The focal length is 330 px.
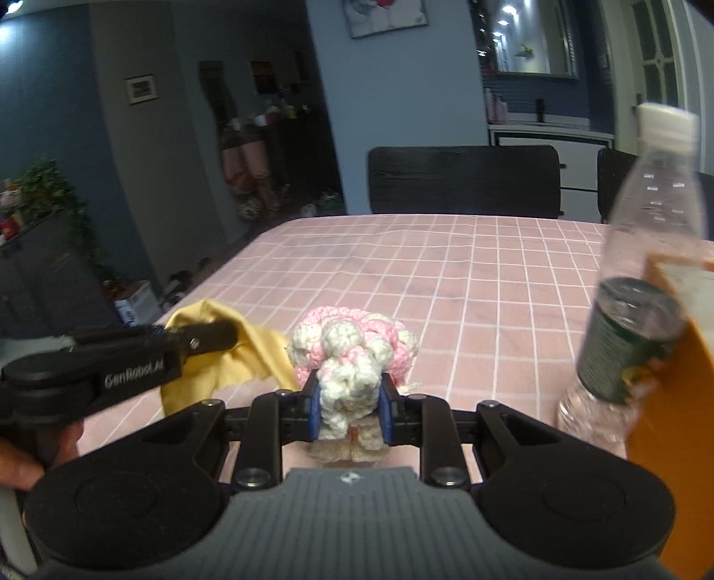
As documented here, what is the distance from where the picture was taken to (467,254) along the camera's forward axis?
18.24 inches

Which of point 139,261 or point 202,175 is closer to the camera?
point 139,261

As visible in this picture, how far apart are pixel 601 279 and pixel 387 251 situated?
0.39 meters

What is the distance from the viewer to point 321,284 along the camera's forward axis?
18.40 inches

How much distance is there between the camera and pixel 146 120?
69.88 inches

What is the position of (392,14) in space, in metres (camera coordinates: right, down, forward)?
(0.215, -1.565, 1.322)

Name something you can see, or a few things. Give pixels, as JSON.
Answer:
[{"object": "orange box", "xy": [673, 383]}, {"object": "clear plastic bottle", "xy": [643, 285]}]

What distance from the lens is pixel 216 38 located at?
2106mm

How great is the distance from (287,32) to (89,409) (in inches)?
171.59

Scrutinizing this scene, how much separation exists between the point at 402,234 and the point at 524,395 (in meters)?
0.38

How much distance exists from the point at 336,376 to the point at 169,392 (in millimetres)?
108

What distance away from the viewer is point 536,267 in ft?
1.33

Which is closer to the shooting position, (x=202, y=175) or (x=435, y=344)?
(x=435, y=344)

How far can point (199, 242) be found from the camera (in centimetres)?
246.5

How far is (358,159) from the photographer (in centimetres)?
194.3

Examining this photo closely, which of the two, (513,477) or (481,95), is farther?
(481,95)

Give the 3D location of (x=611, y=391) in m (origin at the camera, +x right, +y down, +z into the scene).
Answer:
(0.148, 0.052, 0.145)

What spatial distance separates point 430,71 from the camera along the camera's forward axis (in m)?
1.47
